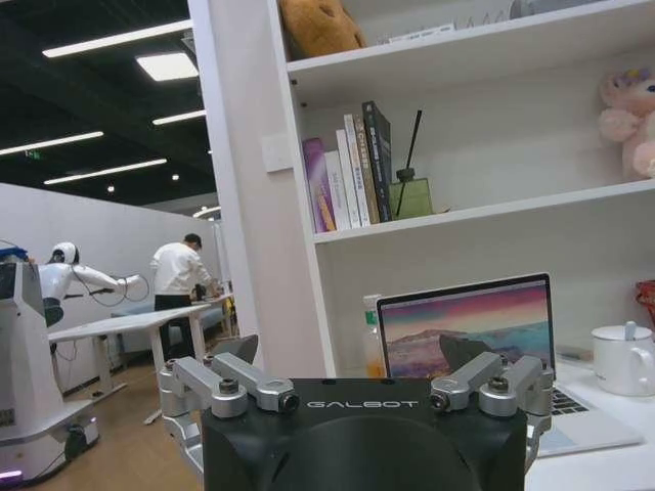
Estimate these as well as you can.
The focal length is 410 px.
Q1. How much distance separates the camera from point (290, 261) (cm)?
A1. 105.5

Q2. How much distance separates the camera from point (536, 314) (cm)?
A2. 69.3

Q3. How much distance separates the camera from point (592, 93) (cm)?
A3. 97.1

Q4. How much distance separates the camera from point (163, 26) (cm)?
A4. 416.6

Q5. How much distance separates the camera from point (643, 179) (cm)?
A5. 84.3

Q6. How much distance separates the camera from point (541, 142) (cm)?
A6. 98.3

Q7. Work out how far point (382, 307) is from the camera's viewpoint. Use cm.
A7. 69.0

